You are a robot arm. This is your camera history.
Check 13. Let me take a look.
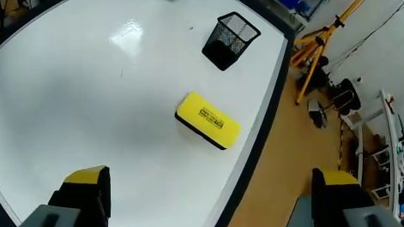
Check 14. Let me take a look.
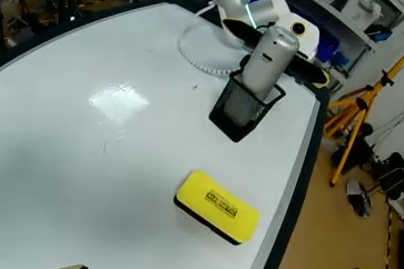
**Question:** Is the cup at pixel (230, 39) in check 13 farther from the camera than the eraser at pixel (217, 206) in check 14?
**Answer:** Yes

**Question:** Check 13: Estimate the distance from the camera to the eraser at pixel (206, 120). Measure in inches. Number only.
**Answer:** 11.5

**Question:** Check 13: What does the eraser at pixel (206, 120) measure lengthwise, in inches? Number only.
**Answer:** 4.4

